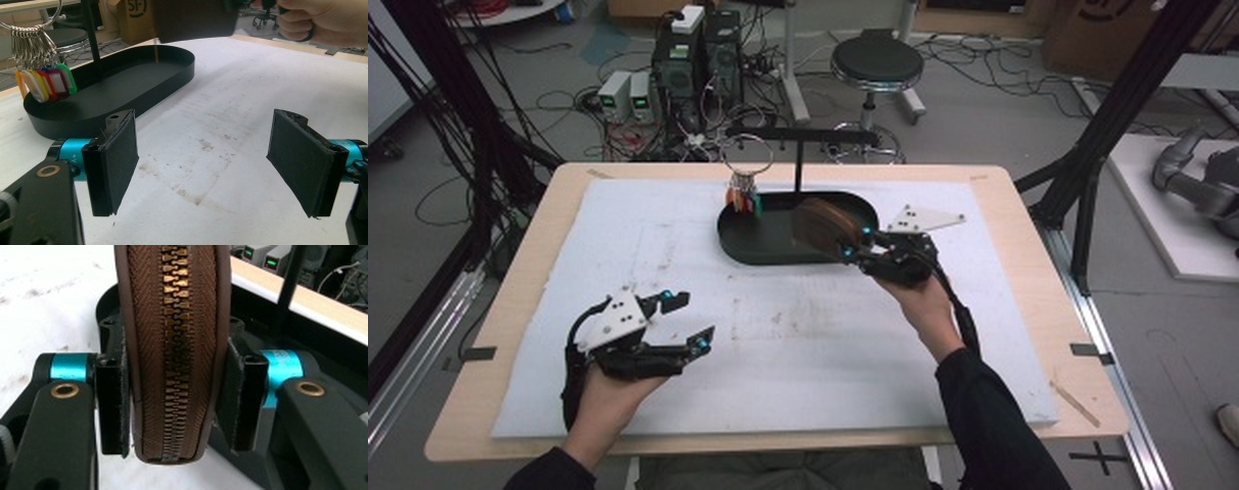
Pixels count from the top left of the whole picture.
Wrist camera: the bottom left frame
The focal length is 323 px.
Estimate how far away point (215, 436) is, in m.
0.220
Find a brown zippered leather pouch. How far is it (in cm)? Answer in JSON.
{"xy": [171, 322], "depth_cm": 8.6}
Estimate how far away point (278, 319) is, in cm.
30.1
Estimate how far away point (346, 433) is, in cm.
6.1
